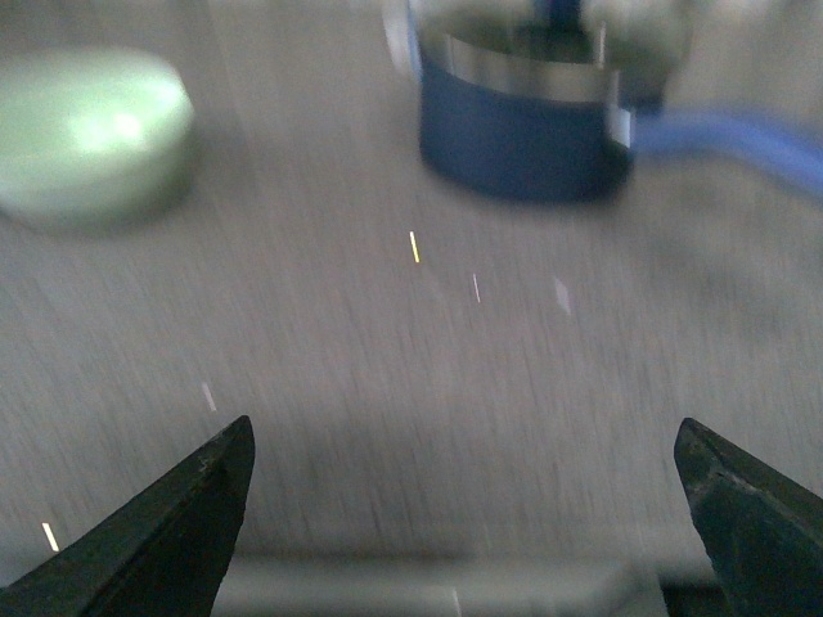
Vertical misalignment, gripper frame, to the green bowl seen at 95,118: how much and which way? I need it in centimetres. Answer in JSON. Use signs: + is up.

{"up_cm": 1}

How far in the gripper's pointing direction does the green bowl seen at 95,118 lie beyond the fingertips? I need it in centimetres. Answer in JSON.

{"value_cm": 30}

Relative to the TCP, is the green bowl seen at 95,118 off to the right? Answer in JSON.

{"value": false}

